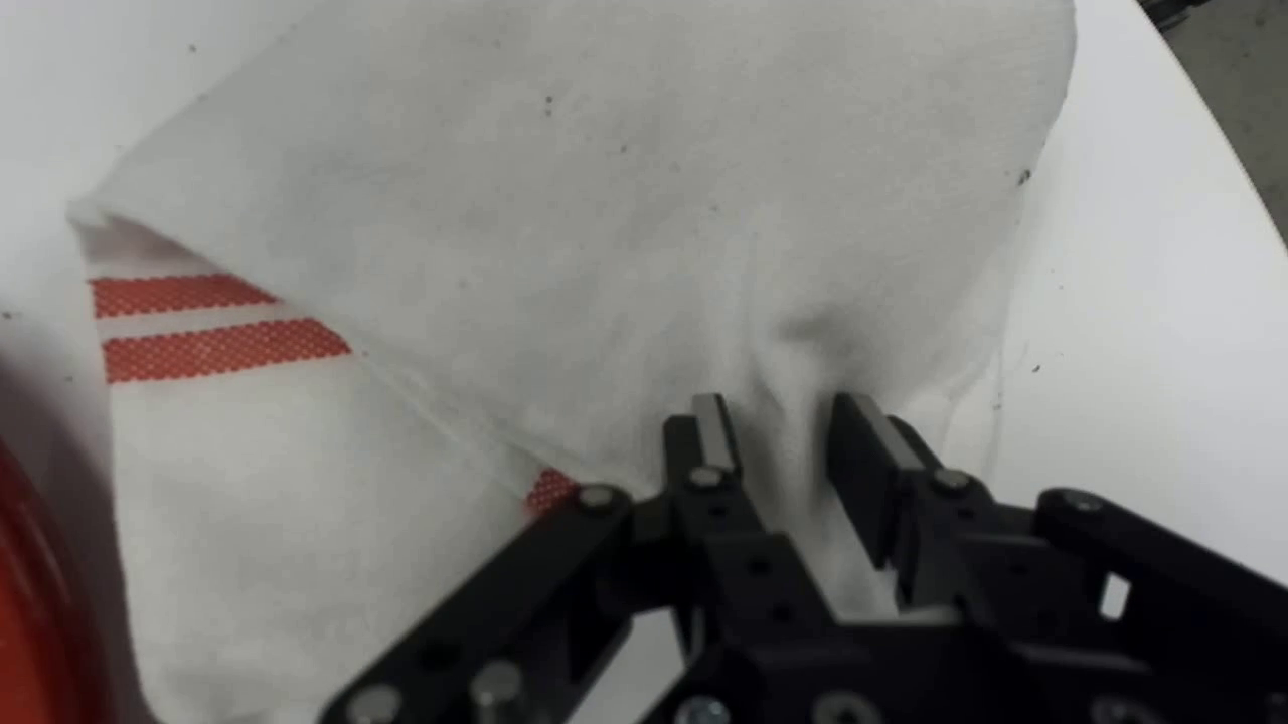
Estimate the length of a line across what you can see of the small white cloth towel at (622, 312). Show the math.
True span ≈ 20.3 cm
Endpoints: (111, 385), (1013, 258)
Apparent span = √((1013 - 111)² + (385 - 258)²) = 911 px
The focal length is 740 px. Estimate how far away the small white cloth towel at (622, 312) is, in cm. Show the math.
Depth = focal length × true span / apparent span = 740 × 20.3 / 911 = 16.5 cm
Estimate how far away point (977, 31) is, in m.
0.17
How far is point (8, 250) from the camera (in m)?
0.16
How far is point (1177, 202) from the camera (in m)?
0.22
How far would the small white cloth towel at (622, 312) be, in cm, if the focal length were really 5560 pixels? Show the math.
Depth = focal length × true span / apparent span = 5560 × 20.3 / 911 = 123.9 cm
